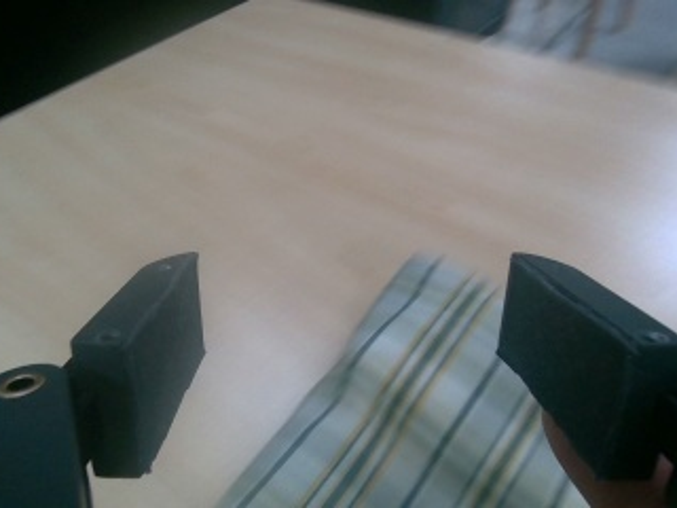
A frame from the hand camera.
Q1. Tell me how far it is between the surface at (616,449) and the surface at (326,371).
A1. 12.1cm

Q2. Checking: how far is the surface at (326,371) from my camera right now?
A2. 17.9cm

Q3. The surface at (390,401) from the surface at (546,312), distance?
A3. 10.0cm

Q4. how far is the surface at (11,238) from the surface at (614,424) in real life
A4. 27.3cm

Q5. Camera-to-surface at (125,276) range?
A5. 21.4cm

